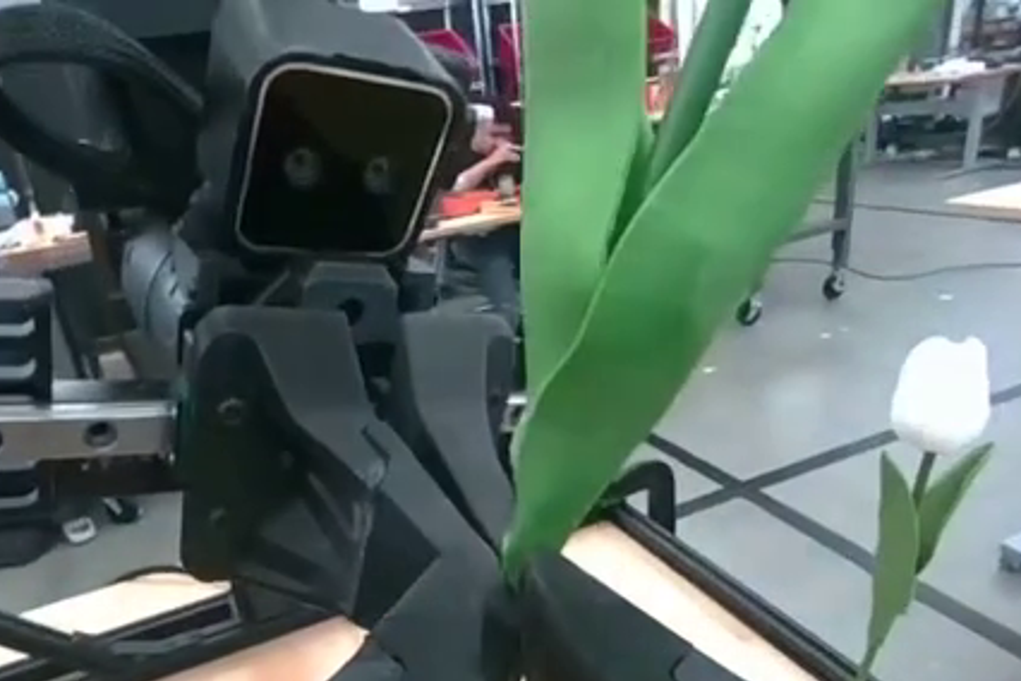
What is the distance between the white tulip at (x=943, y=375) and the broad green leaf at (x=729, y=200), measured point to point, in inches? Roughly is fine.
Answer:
Approximately 12 inches.
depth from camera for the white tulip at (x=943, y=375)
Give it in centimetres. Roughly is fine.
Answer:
Roughly 32 centimetres from the viewpoint.
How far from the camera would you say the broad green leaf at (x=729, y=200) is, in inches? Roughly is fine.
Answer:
Around 3 inches.
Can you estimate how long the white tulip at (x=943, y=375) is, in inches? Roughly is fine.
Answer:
It measures roughly 2 inches.
